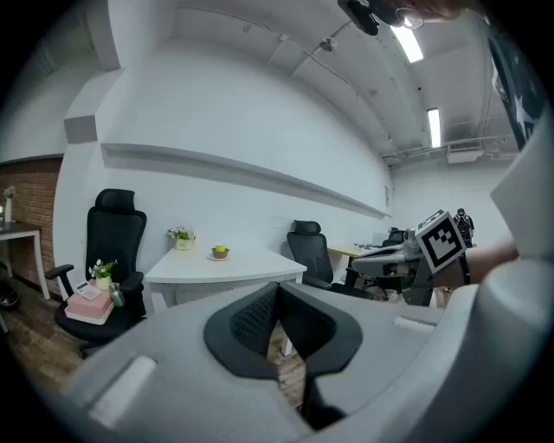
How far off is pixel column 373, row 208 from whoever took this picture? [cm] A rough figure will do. About 228cm from the camera.
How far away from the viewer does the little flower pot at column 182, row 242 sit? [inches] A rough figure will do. Its depth is about 32in.
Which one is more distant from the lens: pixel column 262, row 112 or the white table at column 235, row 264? Pixel column 262, row 112 is farther.
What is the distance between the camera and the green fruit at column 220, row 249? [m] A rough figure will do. The camera is 0.76m from the green fruit at column 220, row 249.
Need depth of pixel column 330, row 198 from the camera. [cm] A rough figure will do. Estimated at 174cm.
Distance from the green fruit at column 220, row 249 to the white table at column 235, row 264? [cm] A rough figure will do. Estimated: 15cm.
